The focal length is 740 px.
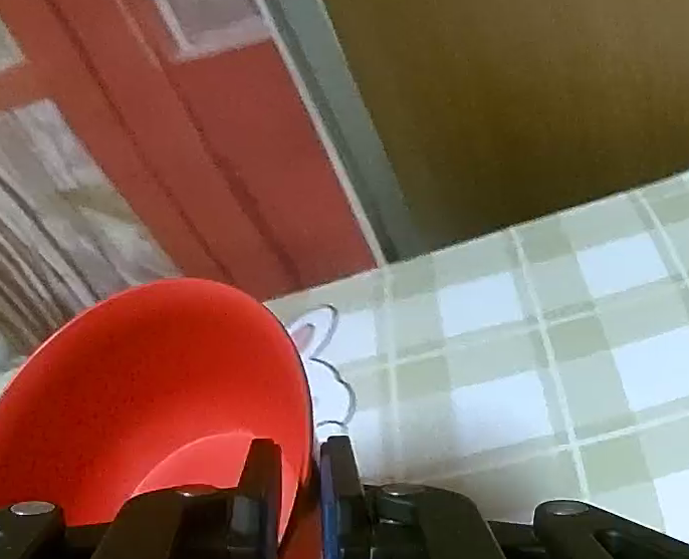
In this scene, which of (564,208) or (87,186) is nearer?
(87,186)

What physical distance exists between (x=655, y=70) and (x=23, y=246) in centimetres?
34.2

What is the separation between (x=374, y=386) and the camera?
12.34 inches

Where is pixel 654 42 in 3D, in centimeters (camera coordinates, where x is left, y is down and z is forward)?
(-14.7, -11.0, 32.0)

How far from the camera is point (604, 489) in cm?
24.3

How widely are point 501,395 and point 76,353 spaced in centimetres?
16.6

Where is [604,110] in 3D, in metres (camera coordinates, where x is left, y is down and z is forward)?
(-0.128, -0.082, 0.347)

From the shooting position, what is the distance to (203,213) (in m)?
0.369

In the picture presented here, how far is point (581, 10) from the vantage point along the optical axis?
31.2 centimetres

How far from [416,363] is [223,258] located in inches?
5.14

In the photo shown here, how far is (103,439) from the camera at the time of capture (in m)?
0.196

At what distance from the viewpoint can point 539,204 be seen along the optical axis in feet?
1.268

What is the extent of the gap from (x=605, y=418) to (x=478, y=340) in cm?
6.9

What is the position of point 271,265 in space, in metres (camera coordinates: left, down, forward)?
(0.038, -0.007, 0.396)

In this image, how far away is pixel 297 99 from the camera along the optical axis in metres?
0.328

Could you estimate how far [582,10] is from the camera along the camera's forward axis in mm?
311

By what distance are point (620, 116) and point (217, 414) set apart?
0.257 meters

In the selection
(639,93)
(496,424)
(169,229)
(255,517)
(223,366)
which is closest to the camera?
(255,517)

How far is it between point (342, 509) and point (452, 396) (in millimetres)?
200

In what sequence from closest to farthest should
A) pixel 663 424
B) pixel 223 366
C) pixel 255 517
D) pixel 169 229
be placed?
pixel 255 517 → pixel 223 366 → pixel 663 424 → pixel 169 229

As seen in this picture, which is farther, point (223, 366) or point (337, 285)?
point (337, 285)

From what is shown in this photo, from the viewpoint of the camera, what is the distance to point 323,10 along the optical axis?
1.053 feet

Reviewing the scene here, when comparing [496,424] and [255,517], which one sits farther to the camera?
[496,424]
